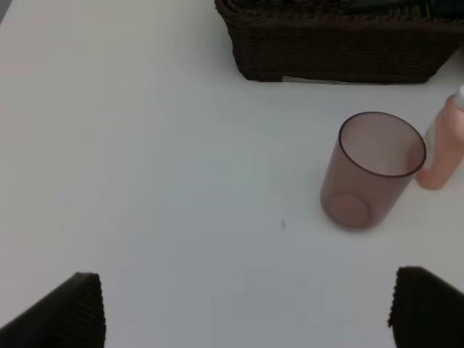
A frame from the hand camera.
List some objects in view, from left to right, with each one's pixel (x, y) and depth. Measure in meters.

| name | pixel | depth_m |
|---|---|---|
| dark brown wicker basket | [272, 40] | 0.489 |
| translucent pink cup | [375, 155] | 0.416 |
| pink bottle | [444, 139] | 0.426 |

